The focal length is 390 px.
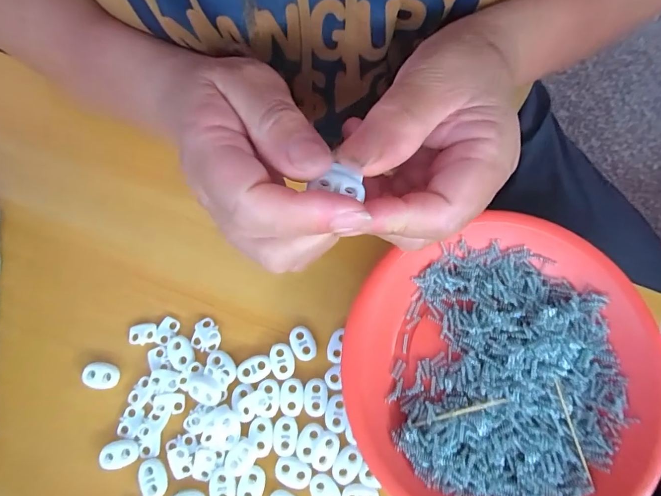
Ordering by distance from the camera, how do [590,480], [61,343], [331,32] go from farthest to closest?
[61,343], [590,480], [331,32]

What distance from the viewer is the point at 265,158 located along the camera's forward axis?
0.145 metres

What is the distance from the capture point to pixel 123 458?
231mm

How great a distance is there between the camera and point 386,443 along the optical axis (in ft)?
0.743

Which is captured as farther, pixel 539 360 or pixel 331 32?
pixel 539 360

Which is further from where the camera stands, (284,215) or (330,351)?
(330,351)

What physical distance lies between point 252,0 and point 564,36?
163mm

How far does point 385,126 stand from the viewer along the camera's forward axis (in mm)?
140

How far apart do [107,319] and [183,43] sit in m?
0.180

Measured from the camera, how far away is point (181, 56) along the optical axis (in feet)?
0.657

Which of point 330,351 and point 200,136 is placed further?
point 330,351

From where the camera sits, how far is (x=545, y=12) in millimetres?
200

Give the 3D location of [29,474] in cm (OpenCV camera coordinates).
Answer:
(-18.2, 13.7, 23.2)

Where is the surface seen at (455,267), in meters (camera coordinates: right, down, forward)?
(0.085, 0.014, 0.266)

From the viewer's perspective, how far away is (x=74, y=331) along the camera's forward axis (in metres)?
0.255

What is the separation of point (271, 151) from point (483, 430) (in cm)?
20.7

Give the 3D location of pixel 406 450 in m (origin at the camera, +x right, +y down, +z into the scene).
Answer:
(0.045, 0.120, 0.228)

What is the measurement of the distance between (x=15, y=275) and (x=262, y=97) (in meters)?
0.233

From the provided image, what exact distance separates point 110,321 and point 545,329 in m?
0.285

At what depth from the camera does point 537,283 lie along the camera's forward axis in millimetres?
263

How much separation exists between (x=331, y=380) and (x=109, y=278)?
0.168 metres

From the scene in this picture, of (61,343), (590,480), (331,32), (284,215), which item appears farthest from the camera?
(61,343)

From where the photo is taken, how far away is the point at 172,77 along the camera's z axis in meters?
0.202
